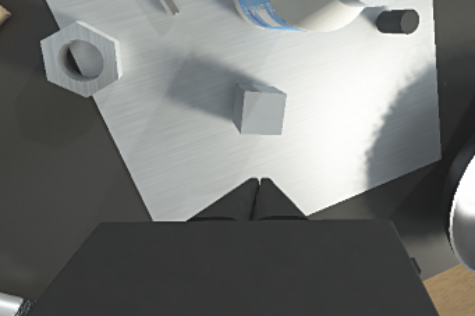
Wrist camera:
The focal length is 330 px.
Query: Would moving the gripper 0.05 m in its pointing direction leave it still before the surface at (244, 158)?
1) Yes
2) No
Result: 1
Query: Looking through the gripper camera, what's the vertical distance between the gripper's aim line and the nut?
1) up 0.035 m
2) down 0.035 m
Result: 1
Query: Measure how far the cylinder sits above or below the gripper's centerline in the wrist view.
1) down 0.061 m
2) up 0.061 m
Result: 2
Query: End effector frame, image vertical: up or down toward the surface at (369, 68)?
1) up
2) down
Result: 1
